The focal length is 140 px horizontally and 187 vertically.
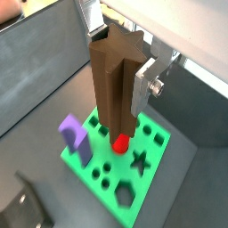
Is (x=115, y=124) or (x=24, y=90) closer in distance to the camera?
(x=115, y=124)

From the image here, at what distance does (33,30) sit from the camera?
0.508m

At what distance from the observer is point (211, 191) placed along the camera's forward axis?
33.9cm

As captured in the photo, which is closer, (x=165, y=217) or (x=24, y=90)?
(x=165, y=217)

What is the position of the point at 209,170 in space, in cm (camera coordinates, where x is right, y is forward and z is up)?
(26.8, 37.6, -11.6)

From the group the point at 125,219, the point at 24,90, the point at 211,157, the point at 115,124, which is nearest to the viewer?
the point at 115,124

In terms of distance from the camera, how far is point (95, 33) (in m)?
0.133

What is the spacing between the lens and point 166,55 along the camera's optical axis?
0.090 m

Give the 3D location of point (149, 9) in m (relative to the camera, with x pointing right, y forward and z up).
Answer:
(0.020, 0.072, 0.041)

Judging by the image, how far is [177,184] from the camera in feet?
1.324

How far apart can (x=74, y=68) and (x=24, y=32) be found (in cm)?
19.7

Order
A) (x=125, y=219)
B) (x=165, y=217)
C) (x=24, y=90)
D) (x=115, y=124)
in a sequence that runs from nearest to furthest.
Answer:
(x=115, y=124) < (x=125, y=219) < (x=165, y=217) < (x=24, y=90)

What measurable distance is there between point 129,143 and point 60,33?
432 millimetres

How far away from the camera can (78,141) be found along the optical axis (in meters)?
0.294

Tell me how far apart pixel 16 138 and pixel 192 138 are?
0.584m

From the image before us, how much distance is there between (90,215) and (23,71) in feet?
1.395

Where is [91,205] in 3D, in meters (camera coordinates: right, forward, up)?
(-0.055, 0.378, -0.188)

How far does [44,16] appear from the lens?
0.526m

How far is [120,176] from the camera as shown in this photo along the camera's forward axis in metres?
0.362

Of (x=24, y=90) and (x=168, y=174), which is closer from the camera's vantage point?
(x=168, y=174)

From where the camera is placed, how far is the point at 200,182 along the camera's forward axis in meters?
0.370

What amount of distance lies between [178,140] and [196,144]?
55 millimetres

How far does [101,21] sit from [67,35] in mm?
503
